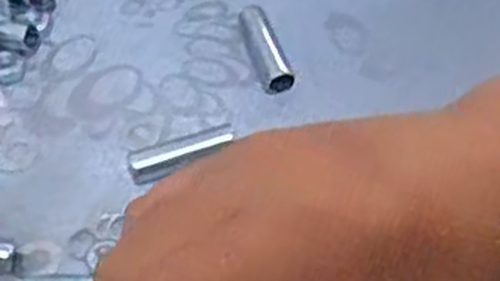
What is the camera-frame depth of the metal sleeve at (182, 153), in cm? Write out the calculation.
Opposite edges: (128, 172), (235, 137)
Actual span parallel to the image plane ≈ 4.2 cm
Apparent span = √((235 - 128)² + (172 - 137)²) = 113 px
Focal length ≈ 870 px
Distance from the camera = focal length × actual span / apparent span = 870 × 4.2 / 113 = 32.3 cm
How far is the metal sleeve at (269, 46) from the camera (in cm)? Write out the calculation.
Opposite edges: (244, 9), (285, 92)
Actual span parallel to the image plane ≈ 3.7 cm
Apparent span = √((285 - 244)² + (92 - 9)²) = 93 px
Distance from the camera = focal length × actual span / apparent span = 870 × 3.7 / 93 = 34.6 cm
